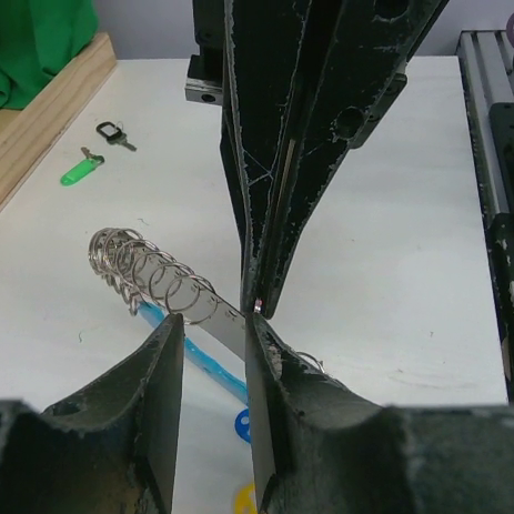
Looking down the gripper's axis, the fingertips are behind the green key at column 93, row 161 by thirty-four centimetres.
Relative to the gripper, the green key at column 93, row 161 is on the left.
